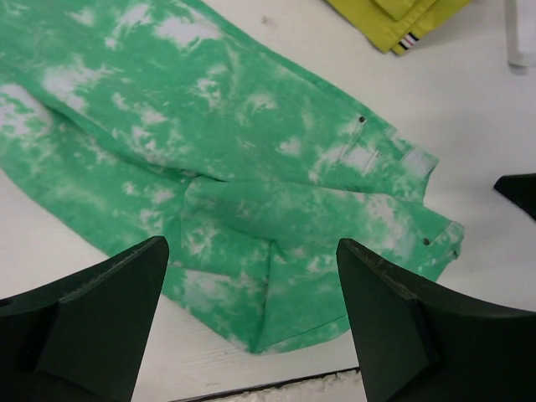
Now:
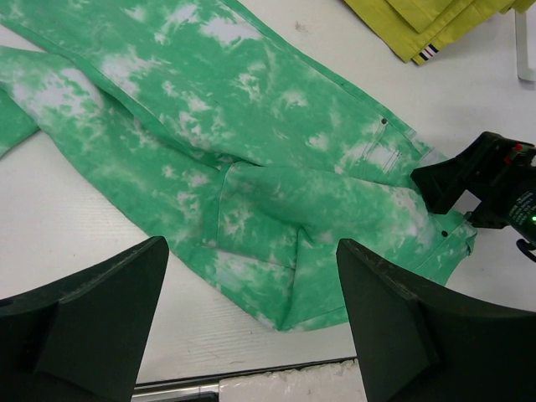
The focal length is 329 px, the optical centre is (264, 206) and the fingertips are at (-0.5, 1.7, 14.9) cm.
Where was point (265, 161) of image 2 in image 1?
[226, 175]
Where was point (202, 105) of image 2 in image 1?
[157, 116]
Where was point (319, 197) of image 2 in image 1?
[286, 212]
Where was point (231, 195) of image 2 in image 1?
[193, 214]
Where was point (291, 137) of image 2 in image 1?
[259, 145]
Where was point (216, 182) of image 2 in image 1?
[178, 199]
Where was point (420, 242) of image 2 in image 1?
[398, 254]
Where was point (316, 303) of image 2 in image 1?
[288, 324]
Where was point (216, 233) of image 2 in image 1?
[180, 254]
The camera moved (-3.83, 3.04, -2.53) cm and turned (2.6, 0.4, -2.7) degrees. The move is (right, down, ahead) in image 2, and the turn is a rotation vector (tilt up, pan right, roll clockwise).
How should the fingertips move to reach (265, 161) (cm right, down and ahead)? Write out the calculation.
Match in image 1: (226, 175)
Lens distortion: small
Without the rotation = (226, 175) rotated by (-2.6, -0.4, 2.7) degrees = (225, 188)
Parallax in x = 225 − 265 = -40 px
Pixels from centre = 225 − 264 = -39 px
Depth = (focal length × move right − pixels from centre × move ahead) ÷ parallax = (329 × (-3.83) − (-39) × (-2.53)) ÷ (-40) = (-1260.07 − 98.67) ÷ (-40) = -1358.74 ÷ (-40) = 34.0 cm
Right of the camera = (x − centre x) × depth ÷ focal length = (265 − 264) × 34.0 ÷ 329 = 0.1 cm
Down from the camera = (y − centre y) × depth ÷ focal length = (161 − 206) × 34.0 ÷ 329 = -4.7 cm
From the fingertips = (right, down, depth) − fingertips = (0.1, -4.7, 34.0) − (-0.5, 1.7, 14.9) = (0.6, -6.4, 19.1) cm
Would closing now pinch that exact spot? no
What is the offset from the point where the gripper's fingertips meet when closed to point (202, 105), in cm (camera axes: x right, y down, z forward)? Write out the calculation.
Match in image 1: (157, 116)
Lens distortion: small
Without the rotation = (157, 116) rotated by (-2.6, -0.4, 2.7) degrees = (160, 127)
Parallax in x = 160 − 202 = -42 px
Pixels from centre = 160 − 264 = -104 px
Depth = (focal length × move right − pixels from centre × move ahead) ÷ parallax = (329 × (-3.83) − (-104) × (-2.53)) ÷ (-42) = (-1260.07 − 263.12) ÷ (-42) = -1523.19 ÷ (-42) = 36.3 cm
Right of the camera = (x − centre x) × depth ÷ focal length = (202 − 264) × 36.3 ÷ 329 = -6.8 cm
Down from the camera = (y − centre y) × depth ÷ focal length = (105 − 206) × 36.3 ÷ 329 = -11.1 cm
From the fingertips = (right, down, depth) − fingertips = (-6.8, -11.1, 36.3) − (-0.5, 1.7, 14.9) = (-6.3, -12.8, 21.4) cm
Would closing now pinch that exact spot? no
